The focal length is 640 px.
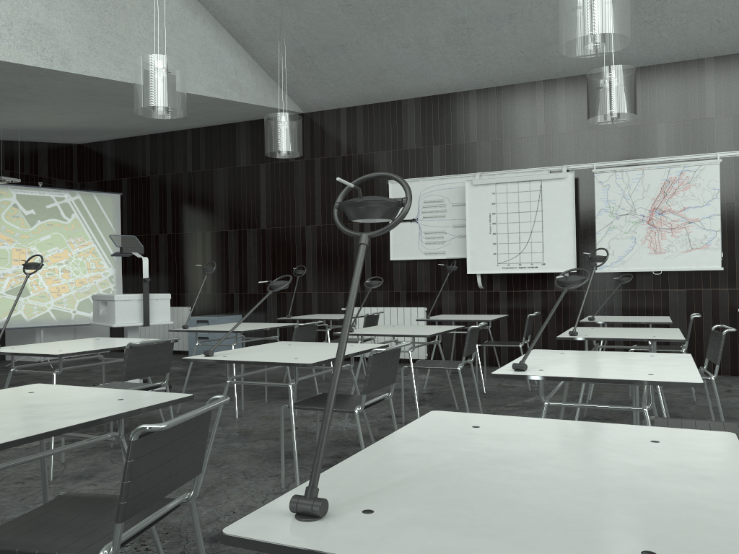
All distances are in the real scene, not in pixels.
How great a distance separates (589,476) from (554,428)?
1.17ft

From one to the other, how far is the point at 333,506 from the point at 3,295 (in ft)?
26.7

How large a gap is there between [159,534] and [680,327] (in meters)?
5.75

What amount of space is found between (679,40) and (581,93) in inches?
42.1

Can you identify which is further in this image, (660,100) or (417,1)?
(660,100)

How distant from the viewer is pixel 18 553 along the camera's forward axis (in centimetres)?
144

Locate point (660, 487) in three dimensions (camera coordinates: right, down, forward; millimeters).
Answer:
(474, 344, 1042)

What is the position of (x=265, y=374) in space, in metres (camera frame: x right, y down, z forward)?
(-0.87, 0.81, 5.36)

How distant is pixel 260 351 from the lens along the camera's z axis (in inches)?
128

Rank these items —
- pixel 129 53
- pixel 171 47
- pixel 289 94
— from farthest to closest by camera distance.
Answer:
pixel 289 94 → pixel 171 47 → pixel 129 53

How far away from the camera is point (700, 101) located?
21.6ft

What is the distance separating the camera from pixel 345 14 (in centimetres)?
654

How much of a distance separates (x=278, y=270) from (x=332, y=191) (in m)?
1.29

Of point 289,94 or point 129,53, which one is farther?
point 289,94

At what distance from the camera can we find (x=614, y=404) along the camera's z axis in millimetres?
5089

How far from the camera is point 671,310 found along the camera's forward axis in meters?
6.65

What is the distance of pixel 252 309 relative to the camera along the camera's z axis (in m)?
3.24

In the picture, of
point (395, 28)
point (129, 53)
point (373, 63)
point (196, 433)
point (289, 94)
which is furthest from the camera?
point (289, 94)

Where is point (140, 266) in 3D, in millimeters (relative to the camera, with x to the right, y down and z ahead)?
(-3410, -156, 9524)

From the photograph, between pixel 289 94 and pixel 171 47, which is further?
pixel 289 94

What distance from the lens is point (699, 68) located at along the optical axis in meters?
6.61

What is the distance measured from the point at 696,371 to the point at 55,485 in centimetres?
299

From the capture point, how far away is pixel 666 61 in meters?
6.72
